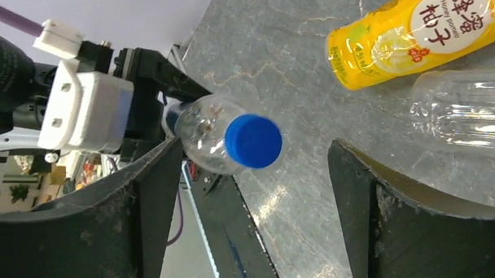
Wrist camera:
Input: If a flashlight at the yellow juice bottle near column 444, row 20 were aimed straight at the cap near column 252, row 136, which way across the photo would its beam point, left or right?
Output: Left
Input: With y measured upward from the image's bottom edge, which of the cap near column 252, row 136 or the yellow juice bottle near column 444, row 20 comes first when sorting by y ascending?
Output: The cap
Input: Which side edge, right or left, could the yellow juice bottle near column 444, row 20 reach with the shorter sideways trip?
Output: Right
